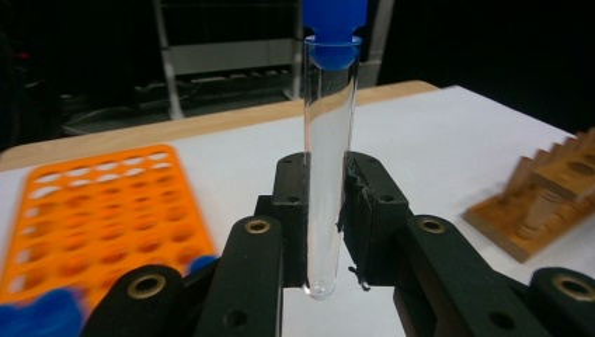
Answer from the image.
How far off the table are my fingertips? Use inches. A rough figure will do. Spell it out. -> six inches
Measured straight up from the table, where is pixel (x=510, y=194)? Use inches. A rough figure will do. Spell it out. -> one inch
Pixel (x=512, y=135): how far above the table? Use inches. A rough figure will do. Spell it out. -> zero inches
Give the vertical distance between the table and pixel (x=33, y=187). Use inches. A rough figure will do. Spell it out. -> two inches
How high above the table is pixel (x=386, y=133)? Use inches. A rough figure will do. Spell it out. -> zero inches
